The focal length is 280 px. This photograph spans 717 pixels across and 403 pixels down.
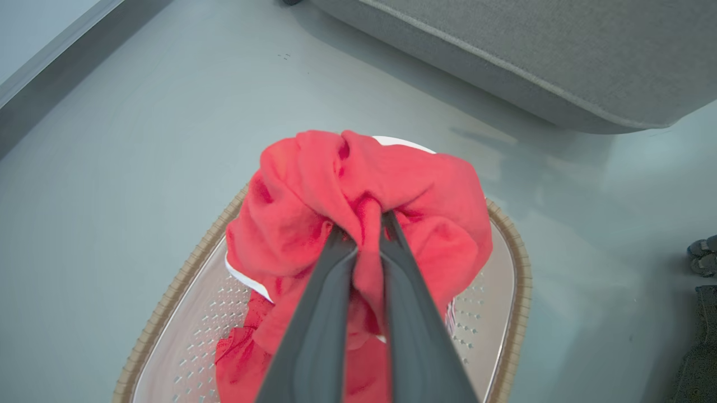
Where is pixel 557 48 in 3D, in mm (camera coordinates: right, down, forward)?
(201, -145, 271)

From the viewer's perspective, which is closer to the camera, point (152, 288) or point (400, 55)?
point (152, 288)

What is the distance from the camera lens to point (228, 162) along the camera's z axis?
395 millimetres

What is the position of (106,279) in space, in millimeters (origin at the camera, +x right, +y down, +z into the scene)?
(-324, 114, 337)

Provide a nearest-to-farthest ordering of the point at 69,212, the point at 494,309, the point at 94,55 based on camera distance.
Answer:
the point at 494,309
the point at 69,212
the point at 94,55

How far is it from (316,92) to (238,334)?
0.350 meters

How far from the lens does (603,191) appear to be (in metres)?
0.398

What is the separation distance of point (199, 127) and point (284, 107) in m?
0.132

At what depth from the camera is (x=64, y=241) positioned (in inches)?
13.79

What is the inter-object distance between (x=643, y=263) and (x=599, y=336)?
0.127m

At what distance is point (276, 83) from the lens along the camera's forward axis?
44.3 cm

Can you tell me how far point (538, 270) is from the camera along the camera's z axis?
360mm

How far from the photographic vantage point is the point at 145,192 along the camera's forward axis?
14.82 inches

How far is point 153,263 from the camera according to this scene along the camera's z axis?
34.6 cm

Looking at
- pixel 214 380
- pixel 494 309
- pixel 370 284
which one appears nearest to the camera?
pixel 370 284

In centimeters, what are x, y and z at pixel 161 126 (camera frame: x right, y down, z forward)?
(-30.3, -9.9, 41.1)

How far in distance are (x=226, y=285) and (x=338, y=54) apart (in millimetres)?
398

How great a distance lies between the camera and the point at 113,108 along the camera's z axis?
0.420m

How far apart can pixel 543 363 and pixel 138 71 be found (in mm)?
735

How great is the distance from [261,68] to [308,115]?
0.122m

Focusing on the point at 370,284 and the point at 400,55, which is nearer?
the point at 370,284

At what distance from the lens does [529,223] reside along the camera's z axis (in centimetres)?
38.0
